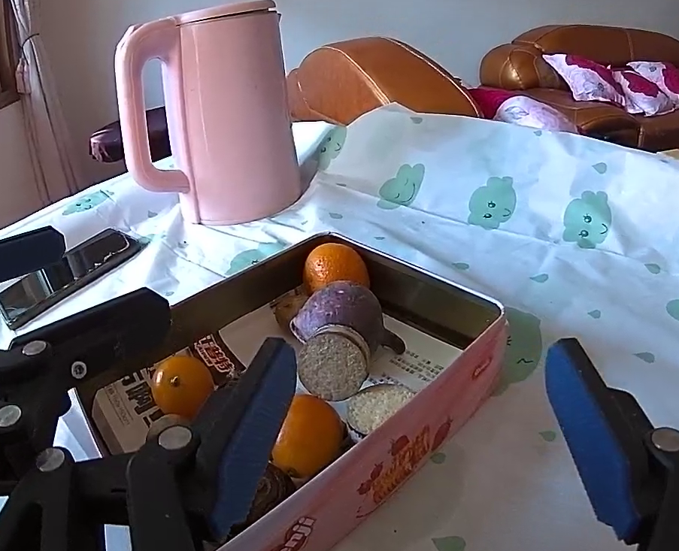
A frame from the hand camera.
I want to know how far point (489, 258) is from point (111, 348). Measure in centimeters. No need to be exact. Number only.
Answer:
30
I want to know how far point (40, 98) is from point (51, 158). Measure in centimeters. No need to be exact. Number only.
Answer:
27
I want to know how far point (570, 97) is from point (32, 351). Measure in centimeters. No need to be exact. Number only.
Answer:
248
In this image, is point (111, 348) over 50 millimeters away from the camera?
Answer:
yes
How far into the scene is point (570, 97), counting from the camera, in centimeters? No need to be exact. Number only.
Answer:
202
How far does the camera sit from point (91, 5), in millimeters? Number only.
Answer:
1768
